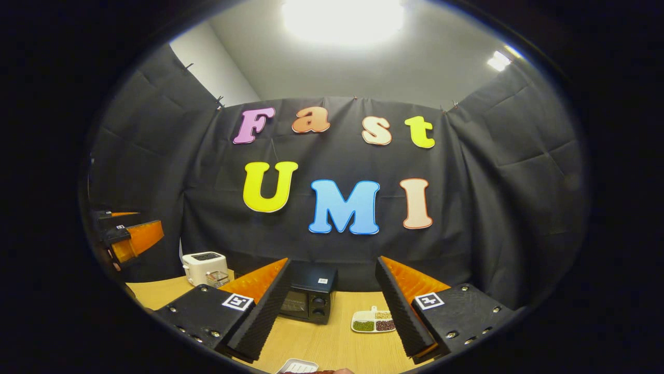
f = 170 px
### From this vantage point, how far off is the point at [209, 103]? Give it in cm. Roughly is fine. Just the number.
92

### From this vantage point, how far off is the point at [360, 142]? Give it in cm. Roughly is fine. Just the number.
90

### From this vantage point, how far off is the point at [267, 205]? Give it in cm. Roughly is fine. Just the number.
81

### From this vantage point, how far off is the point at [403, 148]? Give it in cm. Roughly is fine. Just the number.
88

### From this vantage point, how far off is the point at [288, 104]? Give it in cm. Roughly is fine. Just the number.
105

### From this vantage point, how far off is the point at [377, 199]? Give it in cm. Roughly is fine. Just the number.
80

